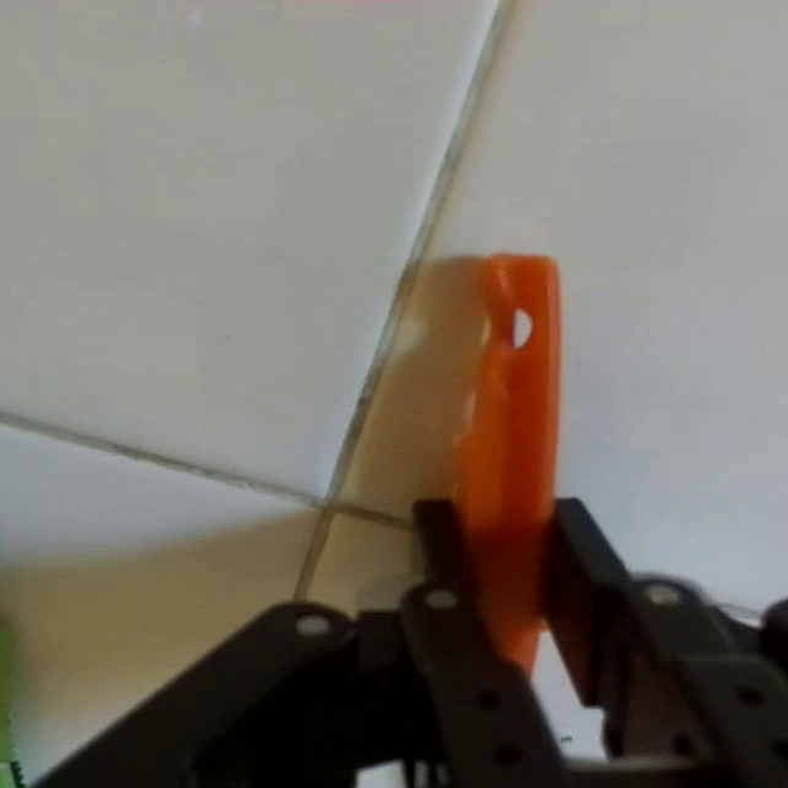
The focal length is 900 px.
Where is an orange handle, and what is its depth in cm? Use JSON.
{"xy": [507, 448], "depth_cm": 15.7}
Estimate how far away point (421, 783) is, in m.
0.11
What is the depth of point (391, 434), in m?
0.17
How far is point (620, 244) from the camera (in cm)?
15.8
